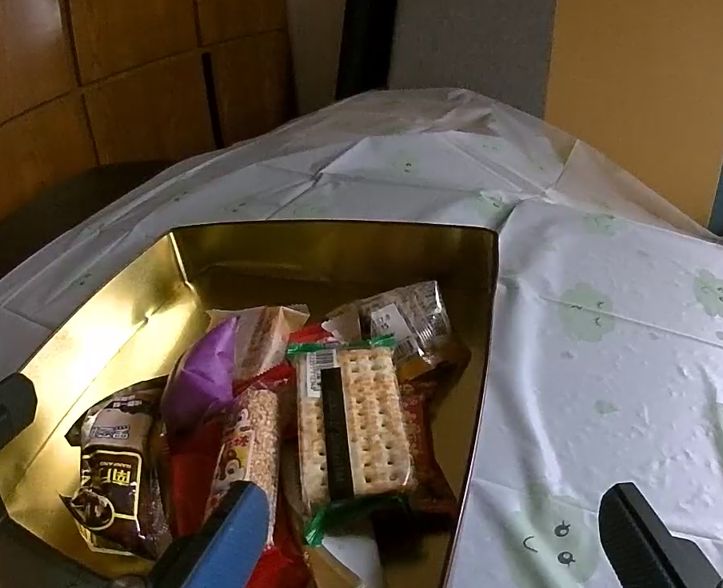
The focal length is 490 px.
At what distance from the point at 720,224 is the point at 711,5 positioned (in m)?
0.457

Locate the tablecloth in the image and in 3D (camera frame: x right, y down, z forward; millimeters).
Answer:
[717, 369], at (241, 46, 269)

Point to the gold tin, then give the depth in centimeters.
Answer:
(173, 281), 40.7 centimeters

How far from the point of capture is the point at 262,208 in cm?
53.5

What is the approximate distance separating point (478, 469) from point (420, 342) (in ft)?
0.249

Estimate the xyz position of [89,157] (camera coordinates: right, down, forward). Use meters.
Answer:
(-0.633, -0.328, 0.987)

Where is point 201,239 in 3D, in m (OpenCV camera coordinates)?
(-0.136, -0.048, 0.404)

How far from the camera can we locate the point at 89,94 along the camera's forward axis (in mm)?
935

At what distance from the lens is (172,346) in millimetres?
343

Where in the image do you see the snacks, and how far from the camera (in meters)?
(309, 425), 0.211 meters

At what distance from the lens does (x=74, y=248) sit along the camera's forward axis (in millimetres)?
545

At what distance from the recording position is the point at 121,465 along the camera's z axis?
21.5cm

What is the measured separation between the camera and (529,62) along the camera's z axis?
0.898 meters

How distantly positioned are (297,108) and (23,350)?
1.394 m

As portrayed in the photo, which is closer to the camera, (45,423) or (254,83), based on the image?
(45,423)

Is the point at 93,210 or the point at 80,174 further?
the point at 80,174

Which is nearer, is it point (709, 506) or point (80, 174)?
point (709, 506)

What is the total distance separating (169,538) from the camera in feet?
0.658

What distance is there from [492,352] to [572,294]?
9.7cm

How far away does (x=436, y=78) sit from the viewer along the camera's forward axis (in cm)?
102.8
